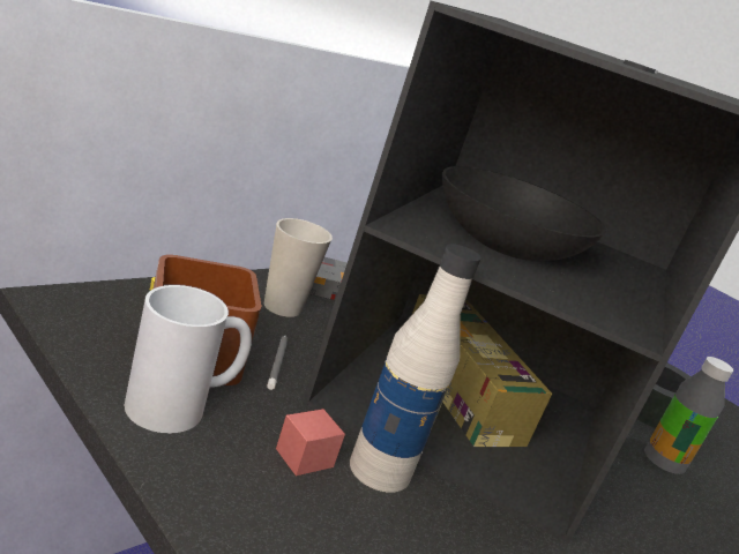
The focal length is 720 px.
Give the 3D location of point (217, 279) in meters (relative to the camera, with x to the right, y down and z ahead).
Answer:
(-0.164, 0.003, 0.775)

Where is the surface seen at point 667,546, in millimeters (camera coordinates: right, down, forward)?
(293, 265, 705)

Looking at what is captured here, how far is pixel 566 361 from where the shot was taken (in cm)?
90.8

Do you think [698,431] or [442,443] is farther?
[698,431]

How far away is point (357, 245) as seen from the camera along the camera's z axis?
2.184 feet

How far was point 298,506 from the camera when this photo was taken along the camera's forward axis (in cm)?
60.3

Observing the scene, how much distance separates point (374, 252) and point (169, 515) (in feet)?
1.028

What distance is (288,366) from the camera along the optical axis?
79.3 cm

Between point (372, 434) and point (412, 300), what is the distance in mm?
350

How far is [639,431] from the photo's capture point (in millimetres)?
902

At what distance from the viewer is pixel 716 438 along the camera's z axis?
3.113 feet

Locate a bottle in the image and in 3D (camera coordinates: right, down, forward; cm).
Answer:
(415,379), at (3.8, 8.6, 60.5)

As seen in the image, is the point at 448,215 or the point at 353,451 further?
the point at 448,215

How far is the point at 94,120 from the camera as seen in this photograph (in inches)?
41.69

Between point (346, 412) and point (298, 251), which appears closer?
point (346, 412)

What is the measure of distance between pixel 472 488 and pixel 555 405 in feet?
0.787

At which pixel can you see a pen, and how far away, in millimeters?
[277, 362], 777 millimeters

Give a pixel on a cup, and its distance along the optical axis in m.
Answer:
(295,264), 0.858 m

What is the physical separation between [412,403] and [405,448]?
1.88 inches

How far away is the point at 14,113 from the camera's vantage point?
3.220 ft

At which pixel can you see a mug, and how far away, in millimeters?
[179,358], 604 millimeters
